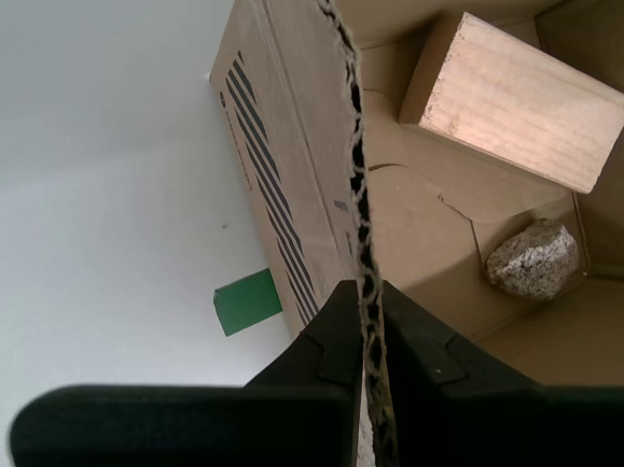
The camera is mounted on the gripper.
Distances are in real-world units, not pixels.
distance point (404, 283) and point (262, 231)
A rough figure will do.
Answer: 10 centimeters
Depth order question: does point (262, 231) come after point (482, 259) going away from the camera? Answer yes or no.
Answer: No
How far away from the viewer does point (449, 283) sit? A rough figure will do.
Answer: 27 centimeters
